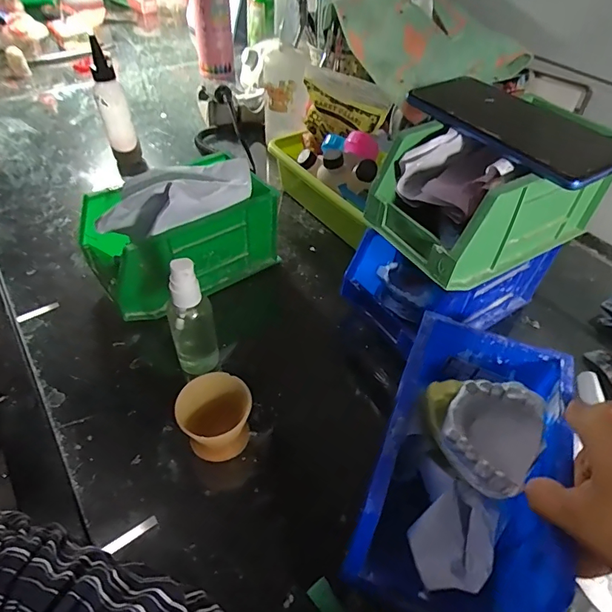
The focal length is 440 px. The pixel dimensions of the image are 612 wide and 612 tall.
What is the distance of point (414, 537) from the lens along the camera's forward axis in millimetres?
246

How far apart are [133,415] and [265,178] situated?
0.423 metres

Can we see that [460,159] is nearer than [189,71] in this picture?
Yes

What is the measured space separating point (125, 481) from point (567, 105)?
58.4 cm

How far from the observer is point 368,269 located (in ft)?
1.314

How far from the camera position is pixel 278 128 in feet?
2.045

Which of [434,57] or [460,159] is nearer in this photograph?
[460,159]

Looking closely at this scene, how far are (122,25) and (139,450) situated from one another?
1.142m

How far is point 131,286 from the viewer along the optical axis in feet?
1.262

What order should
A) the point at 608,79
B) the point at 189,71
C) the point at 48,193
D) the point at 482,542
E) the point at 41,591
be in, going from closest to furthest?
the point at 41,591 → the point at 482,542 → the point at 608,79 → the point at 48,193 → the point at 189,71

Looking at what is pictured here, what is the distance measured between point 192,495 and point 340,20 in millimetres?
565

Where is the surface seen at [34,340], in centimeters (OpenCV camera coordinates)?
(-25.3, 3.2, 40.9)

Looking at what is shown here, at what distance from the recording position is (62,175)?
582 mm

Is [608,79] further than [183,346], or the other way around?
[608,79]

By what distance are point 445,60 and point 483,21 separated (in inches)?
3.49

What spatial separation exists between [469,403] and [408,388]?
37 mm

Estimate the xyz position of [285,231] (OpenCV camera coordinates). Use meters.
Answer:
(-0.024, -0.087, 0.513)

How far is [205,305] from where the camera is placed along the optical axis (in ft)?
1.088

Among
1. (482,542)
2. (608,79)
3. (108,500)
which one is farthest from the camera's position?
(608,79)

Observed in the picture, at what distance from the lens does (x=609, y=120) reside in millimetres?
485

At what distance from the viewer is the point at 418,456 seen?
0.941 feet

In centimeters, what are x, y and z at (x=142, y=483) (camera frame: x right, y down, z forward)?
(-11.8, 12.8, 31.7)

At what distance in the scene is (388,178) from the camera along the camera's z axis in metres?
0.343
